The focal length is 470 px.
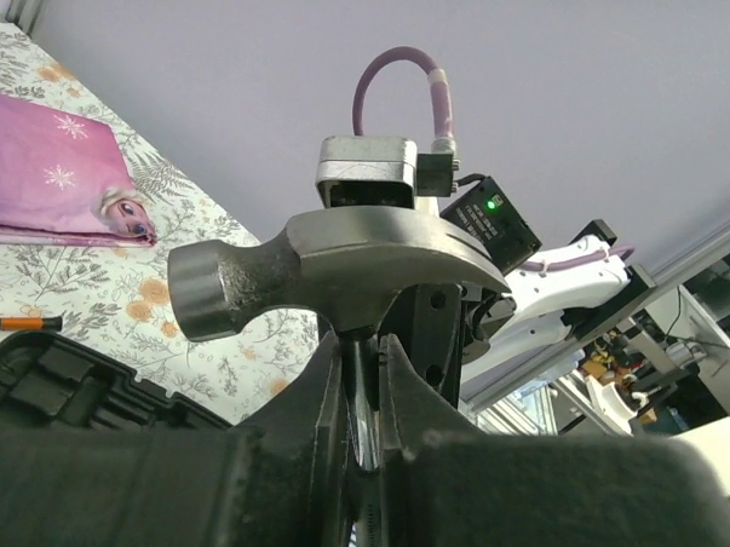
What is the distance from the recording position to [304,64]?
71.3cm

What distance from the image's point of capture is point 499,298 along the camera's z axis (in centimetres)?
36.8

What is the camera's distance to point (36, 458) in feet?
0.107

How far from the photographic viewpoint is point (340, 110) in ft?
2.394

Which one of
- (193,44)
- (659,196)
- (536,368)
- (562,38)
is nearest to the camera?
(562,38)

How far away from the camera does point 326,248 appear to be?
4.03 inches

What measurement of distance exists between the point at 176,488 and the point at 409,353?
183 millimetres

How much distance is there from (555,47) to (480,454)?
726mm

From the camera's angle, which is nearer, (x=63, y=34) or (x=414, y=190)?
(x=414, y=190)

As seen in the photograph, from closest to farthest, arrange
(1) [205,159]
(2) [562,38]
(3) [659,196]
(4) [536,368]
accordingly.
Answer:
(2) [562,38]
(3) [659,196]
(1) [205,159]
(4) [536,368]

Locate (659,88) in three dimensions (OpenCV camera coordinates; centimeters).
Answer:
(39.7, -24.9, 62.6)

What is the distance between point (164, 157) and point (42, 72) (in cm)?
20.0

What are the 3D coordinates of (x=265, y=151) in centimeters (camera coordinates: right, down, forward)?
(-16.3, -20.0, 78.1)

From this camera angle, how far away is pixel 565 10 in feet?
2.014

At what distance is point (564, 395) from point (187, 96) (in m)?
1.193

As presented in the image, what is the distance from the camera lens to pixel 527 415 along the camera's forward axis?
1.031 meters

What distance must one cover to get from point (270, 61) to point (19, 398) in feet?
1.844

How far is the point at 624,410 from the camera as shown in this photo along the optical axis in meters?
1.406

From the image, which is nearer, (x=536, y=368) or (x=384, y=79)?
(x=384, y=79)

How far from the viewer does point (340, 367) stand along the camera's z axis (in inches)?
4.42

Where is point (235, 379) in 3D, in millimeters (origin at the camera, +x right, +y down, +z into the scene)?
(-158, 129, 573)

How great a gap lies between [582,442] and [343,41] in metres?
0.744

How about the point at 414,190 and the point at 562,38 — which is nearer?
the point at 414,190
